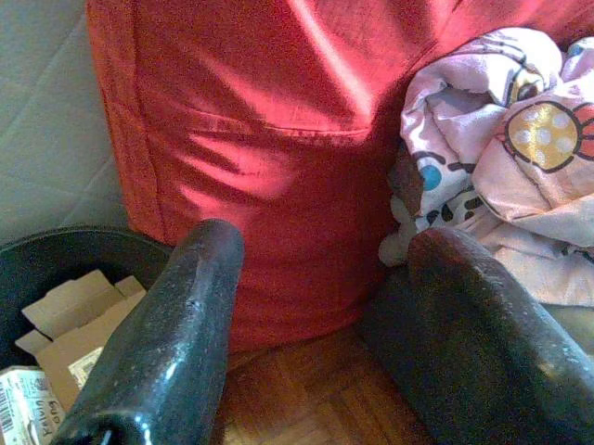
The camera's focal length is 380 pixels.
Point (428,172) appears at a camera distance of 38 cm.
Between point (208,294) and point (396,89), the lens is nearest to point (208,294).
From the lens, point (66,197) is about 47 cm away.
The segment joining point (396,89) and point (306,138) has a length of 12 cm.
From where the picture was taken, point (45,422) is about 45 cm away.
